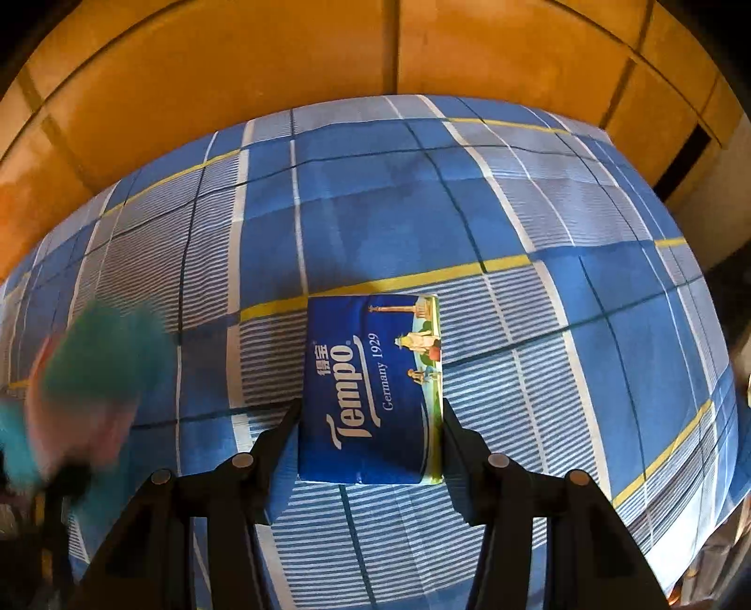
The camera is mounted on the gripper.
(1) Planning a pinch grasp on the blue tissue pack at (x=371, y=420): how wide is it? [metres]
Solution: 0.050 m
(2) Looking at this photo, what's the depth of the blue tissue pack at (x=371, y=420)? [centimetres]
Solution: 9.5 cm
